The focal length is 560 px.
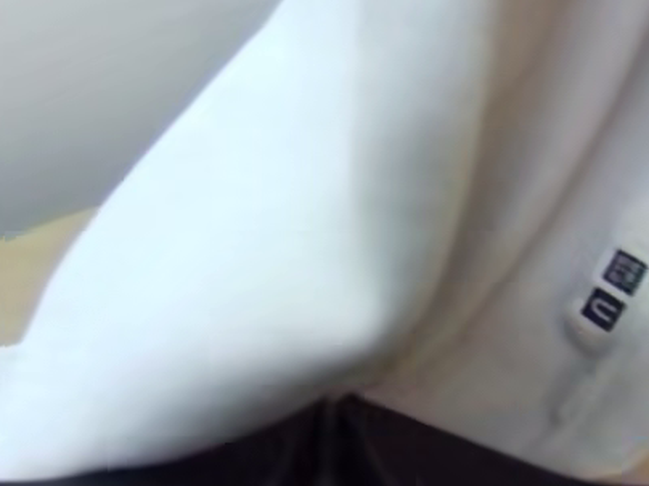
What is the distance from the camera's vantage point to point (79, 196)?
1.665 feet

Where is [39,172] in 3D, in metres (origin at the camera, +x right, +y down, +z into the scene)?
(-0.272, -0.070, 0.478)

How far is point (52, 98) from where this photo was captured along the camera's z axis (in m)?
0.448

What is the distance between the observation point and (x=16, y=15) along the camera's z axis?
1.300ft

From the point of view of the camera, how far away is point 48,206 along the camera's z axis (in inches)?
19.59

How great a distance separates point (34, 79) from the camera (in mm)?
433

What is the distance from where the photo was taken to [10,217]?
0.487 metres

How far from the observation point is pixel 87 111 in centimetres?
46.8

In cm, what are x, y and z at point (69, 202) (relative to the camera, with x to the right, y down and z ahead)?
(-25.1, -4.1, 50.6)

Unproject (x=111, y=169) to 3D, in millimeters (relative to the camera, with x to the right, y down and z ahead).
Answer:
(-206, -73, 507)

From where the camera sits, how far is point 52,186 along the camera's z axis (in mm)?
490

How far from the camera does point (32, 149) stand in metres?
0.465
